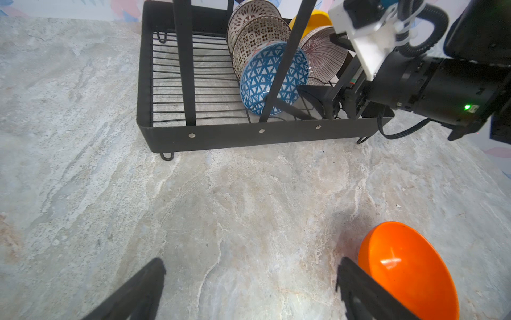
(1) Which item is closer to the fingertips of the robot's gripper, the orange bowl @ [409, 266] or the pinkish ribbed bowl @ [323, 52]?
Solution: orange bowl
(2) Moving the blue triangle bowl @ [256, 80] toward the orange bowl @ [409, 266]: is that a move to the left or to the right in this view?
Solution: right
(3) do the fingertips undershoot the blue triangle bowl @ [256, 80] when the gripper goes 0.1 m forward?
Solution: yes
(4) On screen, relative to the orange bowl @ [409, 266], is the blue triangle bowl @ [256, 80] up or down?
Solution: up
